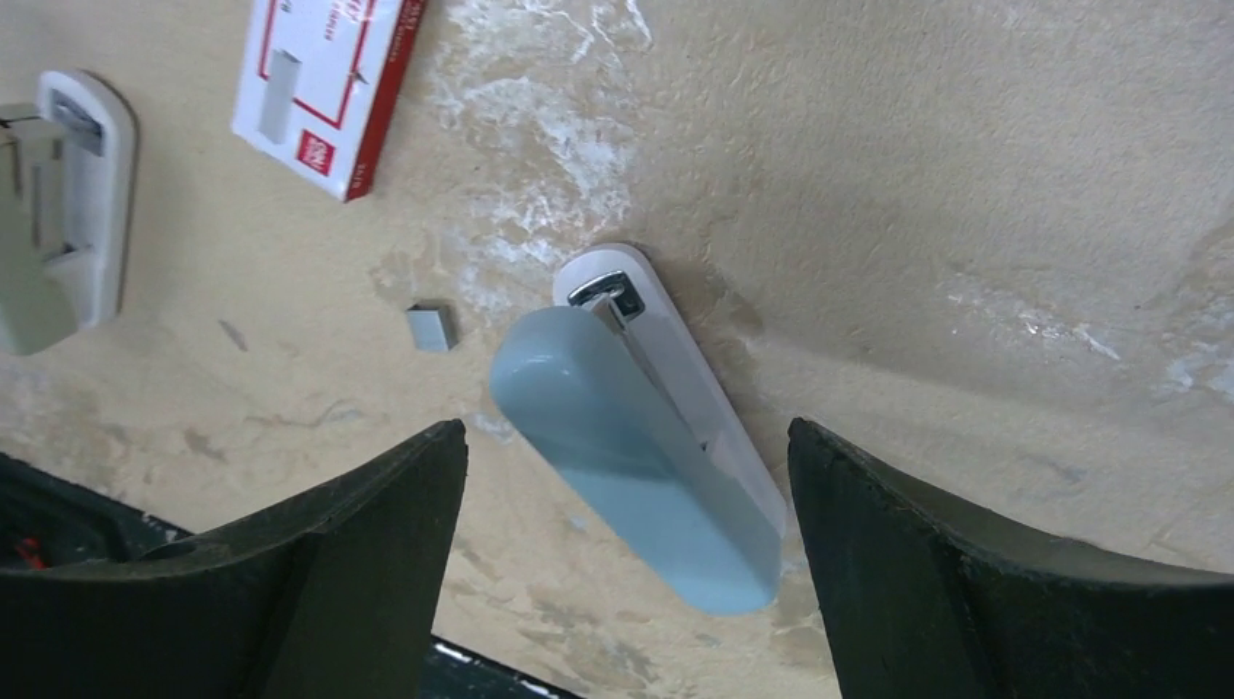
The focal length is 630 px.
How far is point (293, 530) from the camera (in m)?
0.08
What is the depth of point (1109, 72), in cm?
12.3
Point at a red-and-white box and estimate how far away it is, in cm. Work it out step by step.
Location: (328, 50)
Edge pixels: (245, 60), (395, 103)
Span in the image = sqrt((395 - 245)^2 + (103 - 60)^2) = 156 px
True span ≈ 4.1 cm
Distance from the camera = focal length * true span / span in the image = 630 * 4.1 / 156 = 16.6 cm
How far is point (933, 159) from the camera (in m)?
0.14
